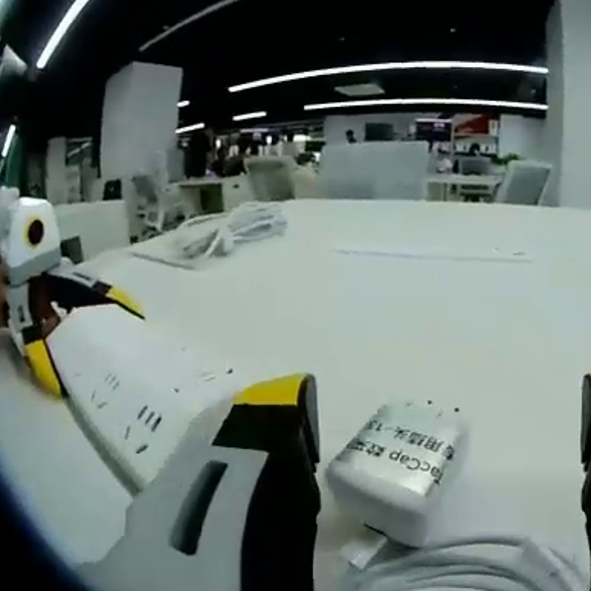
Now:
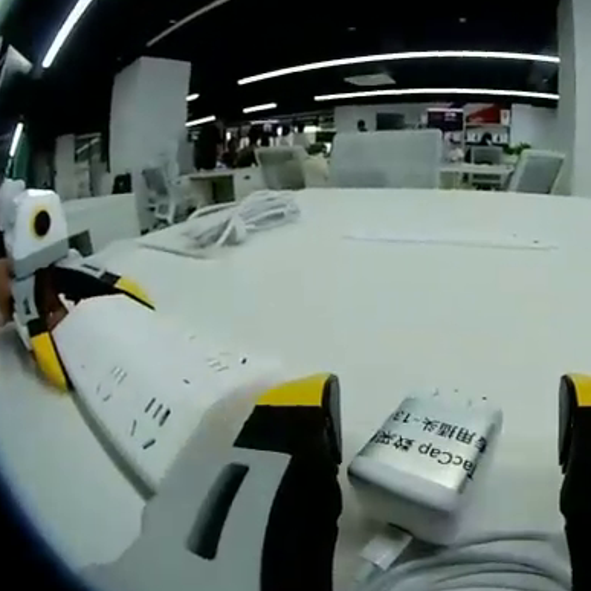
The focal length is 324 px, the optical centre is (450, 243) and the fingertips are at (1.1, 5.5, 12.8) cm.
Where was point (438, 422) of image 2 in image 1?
[409, 430]
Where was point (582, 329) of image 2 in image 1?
[563, 340]
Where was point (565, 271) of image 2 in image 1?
[548, 283]
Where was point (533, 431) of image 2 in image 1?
[501, 441]
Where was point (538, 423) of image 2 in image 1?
[506, 434]
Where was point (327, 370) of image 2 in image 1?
[305, 371]
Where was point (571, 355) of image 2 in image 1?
[558, 362]
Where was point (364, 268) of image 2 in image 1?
[348, 280]
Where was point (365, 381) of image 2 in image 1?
[345, 390]
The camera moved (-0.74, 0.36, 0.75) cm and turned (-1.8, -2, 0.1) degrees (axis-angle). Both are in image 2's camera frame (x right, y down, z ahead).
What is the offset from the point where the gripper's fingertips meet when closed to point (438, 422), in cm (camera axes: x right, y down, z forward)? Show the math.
In image 1: (409, 430)
Lens distortion: too large to triangulate
Depth ~ 9.1 cm
Right of the camera ~ -0.4 cm
Down from the camera ~ 5.6 cm
Offset = (right, down, depth) - fingertips = (-0.4, 5.6, 9.1) - (1.1, 5.5, 12.8) = (-1.5, 0.1, -3.7) cm
Between the fingers? maybe
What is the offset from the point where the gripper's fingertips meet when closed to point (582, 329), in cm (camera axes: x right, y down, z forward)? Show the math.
In image 1: (563, 340)
Lens distortion: too large to triangulate
Depth ~ 23.2 cm
Right of the camera ~ 10.4 cm
Down from the camera ~ 6.7 cm
Offset = (right, down, depth) - fingertips = (10.4, 6.7, 23.2) - (1.1, 5.5, 12.8) = (9.3, 1.2, 10.4) cm
Between the fingers? no
